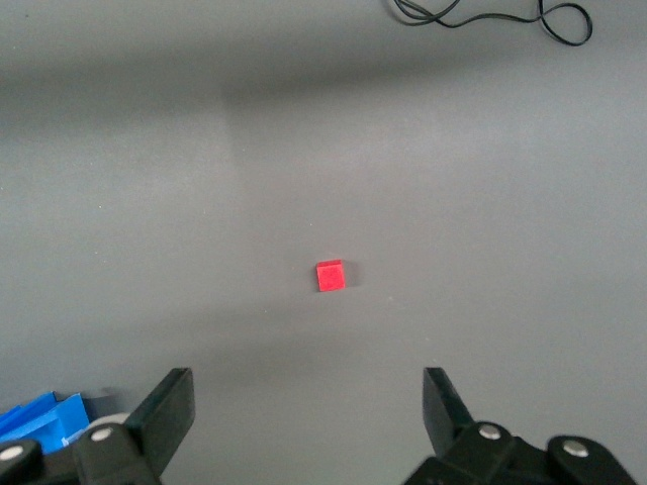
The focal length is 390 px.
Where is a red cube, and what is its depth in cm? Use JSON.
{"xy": [329, 270], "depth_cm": 55.9}
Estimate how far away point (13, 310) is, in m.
0.607
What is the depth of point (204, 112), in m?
0.562
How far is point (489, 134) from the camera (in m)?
0.563
